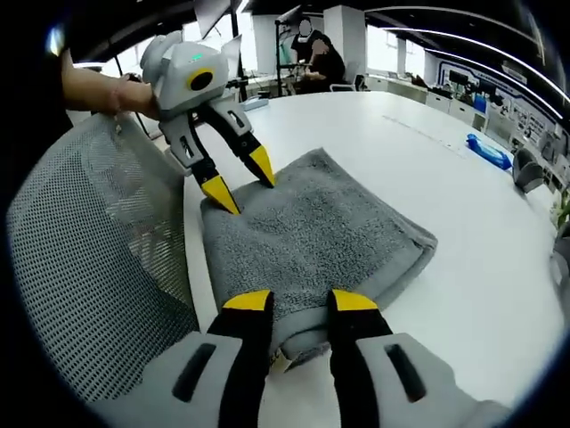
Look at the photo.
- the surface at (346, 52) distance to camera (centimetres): 295.8
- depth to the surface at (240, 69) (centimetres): 81.4
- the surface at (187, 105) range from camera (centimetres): 14.3
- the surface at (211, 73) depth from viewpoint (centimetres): 12.4
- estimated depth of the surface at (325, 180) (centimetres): 19.7
